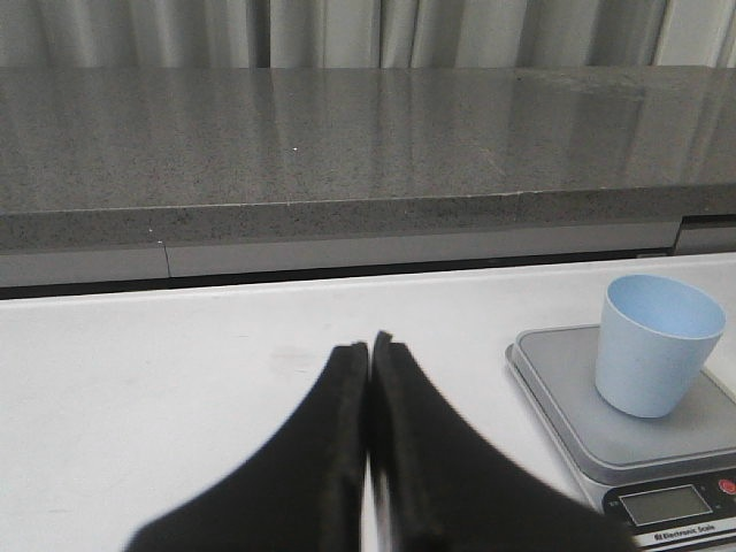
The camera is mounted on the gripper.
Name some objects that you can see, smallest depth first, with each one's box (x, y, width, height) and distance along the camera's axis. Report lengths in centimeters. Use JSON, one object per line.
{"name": "light blue cup", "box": [596, 275, 130, 142], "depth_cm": 36.0}
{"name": "gray digital scale", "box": [506, 325, 230, 227], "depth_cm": 37.6}

